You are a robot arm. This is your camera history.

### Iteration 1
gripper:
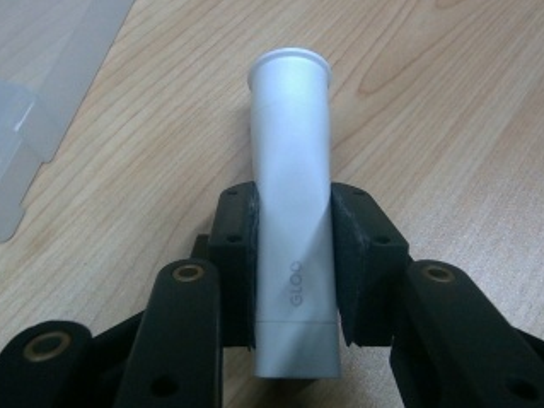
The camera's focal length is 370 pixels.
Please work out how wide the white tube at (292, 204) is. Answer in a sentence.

It's about 0.7 inches across.


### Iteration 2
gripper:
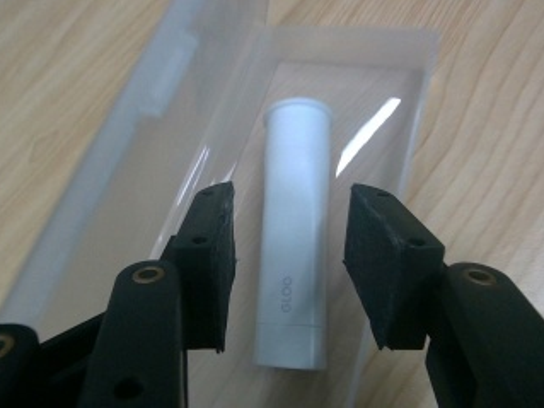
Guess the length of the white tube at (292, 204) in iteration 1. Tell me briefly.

Roughly 3.2 inches.

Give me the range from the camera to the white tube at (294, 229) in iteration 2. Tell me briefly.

4.4 inches, roughly.

